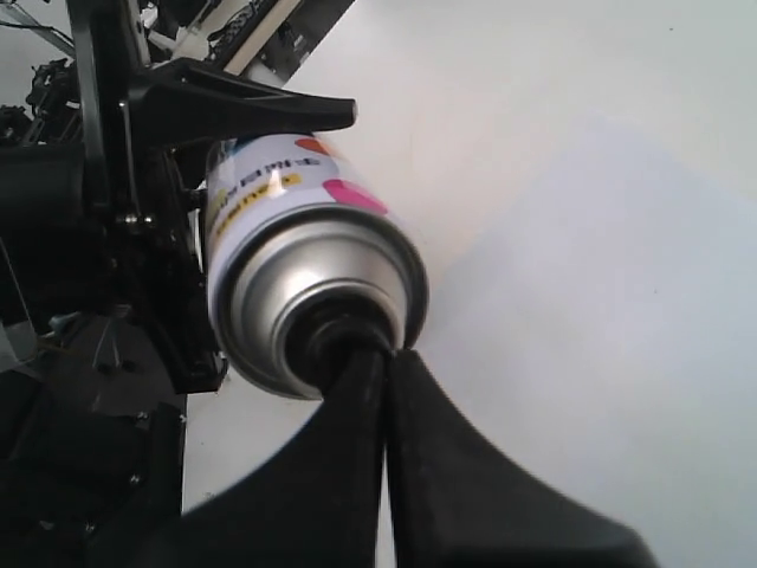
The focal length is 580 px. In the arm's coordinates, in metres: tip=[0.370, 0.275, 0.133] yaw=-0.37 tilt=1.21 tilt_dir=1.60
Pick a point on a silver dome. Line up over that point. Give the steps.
Silver dome: at (331, 326)
Going straight down, the gripper lands at: (686, 558)
Error right in the image ≈ -0.004 m
Error up in the image ≈ 0.020 m
Image right, in the arm's axes = (cos(yaw), sin(yaw)) = (cos(-0.37), sin(-0.37)) = (0.932, -0.362)
Image up, in the arm's axes = (-sin(yaw), cos(yaw)) = (0.362, 0.932)
Move = error right × image right + error up × image up = -0.004 × (0.932, -0.362) + 0.020 × (0.362, 0.932) = (0.004, 0.020) m
Goal = tip + move = (0.370, 0.275) + (0.004, 0.020) = (0.374, 0.295) m
Distance to move = √(0.004² + 0.020²) = 0.02040 m
Lined up before moving (within 0.02 m)? 0.02040 ≥ 0.02, so no
